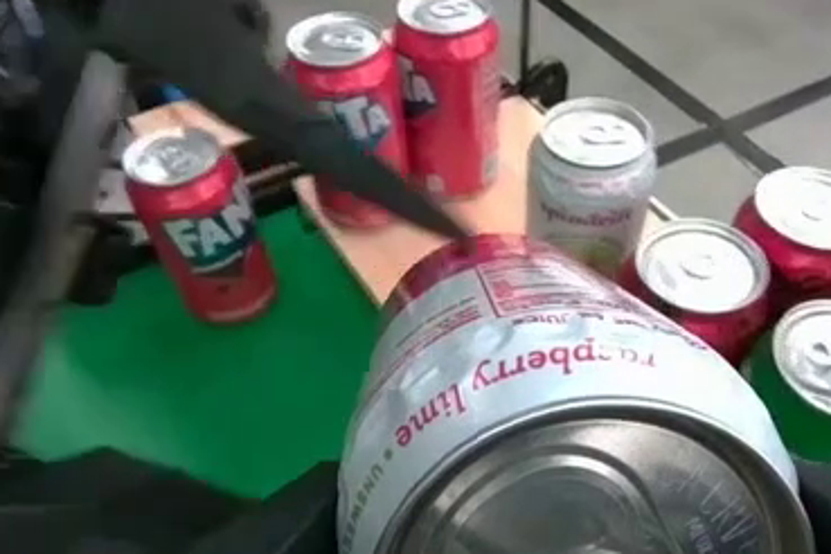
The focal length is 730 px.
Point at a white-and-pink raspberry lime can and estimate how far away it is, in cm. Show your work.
Location: (559, 505)
Edge pixels: (336, 510), (802, 510)
Size in the image = 802 − 336 = 466 px
True size ≈ 5.5 cm
Depth = focal length × true size / size in the image = 730 × 5.5 / 466 = 8.6 cm
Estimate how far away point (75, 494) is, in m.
0.15
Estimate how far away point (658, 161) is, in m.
1.89
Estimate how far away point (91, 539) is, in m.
0.15
